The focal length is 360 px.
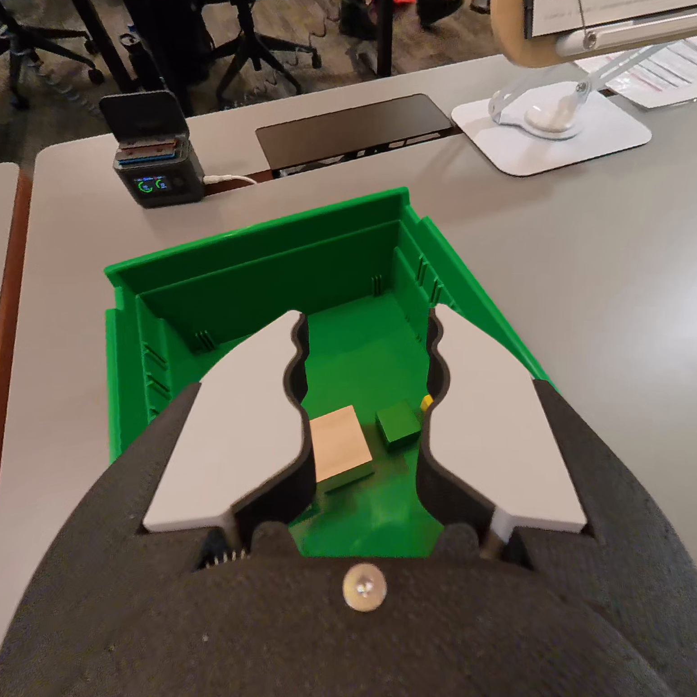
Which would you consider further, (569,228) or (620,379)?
(569,228)

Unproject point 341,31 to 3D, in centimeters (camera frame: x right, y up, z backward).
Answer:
(-3.9, 199.2, -224.2)

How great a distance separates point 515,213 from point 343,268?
0.225 m

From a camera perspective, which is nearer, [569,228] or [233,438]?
[233,438]

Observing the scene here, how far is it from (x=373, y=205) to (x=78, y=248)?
1.073ft

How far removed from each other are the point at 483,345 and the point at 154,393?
202 millimetres

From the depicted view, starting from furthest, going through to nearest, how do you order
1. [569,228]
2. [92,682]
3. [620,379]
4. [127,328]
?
[569,228] → [620,379] → [127,328] → [92,682]

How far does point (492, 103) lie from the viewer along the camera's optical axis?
45.3 centimetres

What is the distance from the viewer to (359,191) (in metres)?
0.419

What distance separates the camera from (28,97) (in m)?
1.991

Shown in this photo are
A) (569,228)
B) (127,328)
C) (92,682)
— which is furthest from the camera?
(569,228)

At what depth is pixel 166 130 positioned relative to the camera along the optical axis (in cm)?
40.2

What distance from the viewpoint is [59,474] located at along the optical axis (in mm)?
281

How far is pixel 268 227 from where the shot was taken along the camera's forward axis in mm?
251

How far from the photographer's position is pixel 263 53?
1784 millimetres

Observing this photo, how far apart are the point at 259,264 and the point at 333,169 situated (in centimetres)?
23.8

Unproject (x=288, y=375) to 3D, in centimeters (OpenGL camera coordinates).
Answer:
(-1.5, -0.7, -9.6)

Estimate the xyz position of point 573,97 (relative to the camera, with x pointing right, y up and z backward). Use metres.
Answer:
(0.314, 0.350, -0.478)

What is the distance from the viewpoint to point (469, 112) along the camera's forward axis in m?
0.485

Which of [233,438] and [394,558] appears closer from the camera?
[394,558]

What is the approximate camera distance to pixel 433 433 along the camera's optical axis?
0.252ft

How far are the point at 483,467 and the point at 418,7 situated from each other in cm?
310.0

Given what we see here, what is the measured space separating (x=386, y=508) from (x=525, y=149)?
45.3cm
